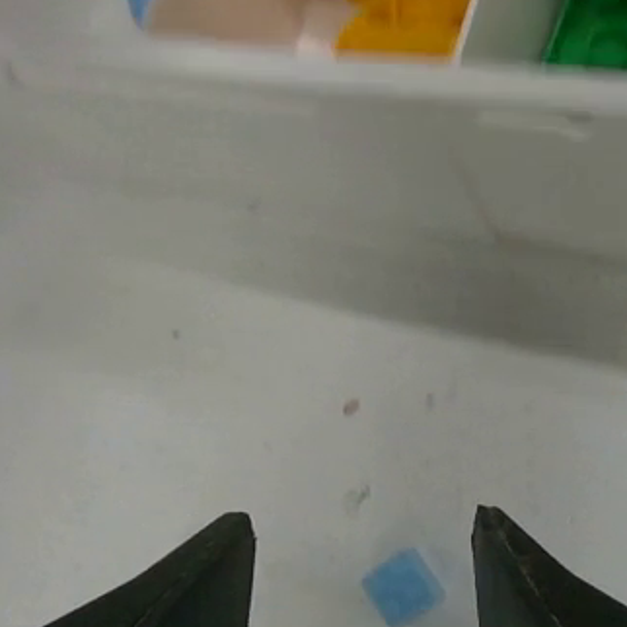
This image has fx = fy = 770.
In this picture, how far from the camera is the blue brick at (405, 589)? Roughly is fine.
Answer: 8 inches
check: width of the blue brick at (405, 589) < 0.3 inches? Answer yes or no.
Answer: no
